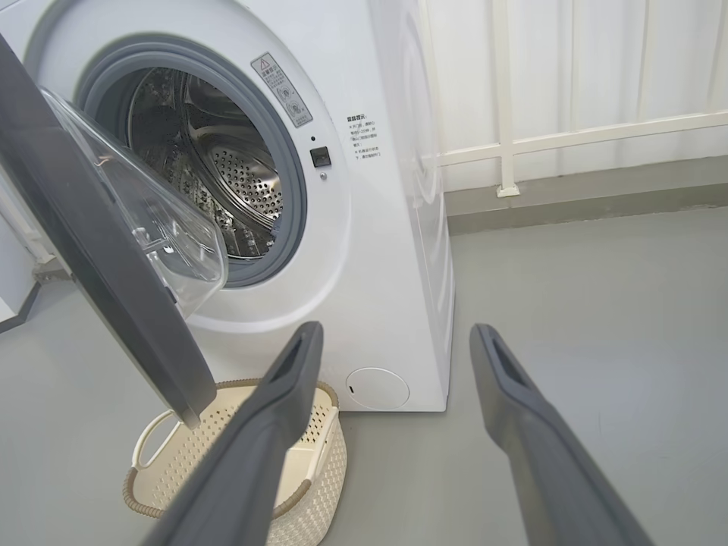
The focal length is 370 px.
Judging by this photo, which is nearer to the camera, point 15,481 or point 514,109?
point 15,481

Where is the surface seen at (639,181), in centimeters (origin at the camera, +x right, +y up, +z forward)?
(81.4, 27.0, 105.3)

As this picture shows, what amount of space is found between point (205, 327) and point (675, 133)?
4.445 ft

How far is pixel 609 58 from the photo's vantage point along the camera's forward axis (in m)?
0.96

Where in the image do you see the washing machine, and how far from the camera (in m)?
(385,227), 0.451 m

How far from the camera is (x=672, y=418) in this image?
1.651 ft

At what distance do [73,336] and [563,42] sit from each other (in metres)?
1.72

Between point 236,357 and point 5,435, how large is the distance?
0.71m

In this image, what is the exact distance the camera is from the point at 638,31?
35.93 inches

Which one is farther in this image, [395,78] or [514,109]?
[514,109]

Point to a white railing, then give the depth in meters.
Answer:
(620,125), 1.023 meters

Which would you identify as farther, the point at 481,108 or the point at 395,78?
the point at 481,108

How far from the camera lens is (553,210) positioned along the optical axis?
1097 millimetres

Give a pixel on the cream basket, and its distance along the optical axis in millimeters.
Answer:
(330, 475), 486 millimeters

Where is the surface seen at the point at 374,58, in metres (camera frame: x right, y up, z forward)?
(0.010, 0.209, 0.361)

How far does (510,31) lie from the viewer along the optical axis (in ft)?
3.20

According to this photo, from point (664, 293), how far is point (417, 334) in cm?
57.9

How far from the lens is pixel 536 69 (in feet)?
3.32

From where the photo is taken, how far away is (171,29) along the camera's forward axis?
0.40m

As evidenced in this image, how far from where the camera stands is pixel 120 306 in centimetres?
24.2
